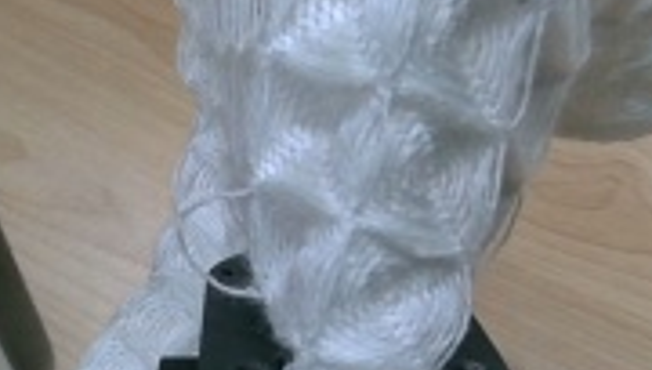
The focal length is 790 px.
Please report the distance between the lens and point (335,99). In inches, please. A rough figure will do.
3 inches
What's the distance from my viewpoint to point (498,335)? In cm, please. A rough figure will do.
18 centimetres
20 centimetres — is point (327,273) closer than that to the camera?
yes
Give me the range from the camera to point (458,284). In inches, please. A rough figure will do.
3 inches
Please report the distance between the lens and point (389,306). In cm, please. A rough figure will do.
8 centimetres
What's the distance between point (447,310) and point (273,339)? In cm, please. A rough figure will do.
2 centimetres
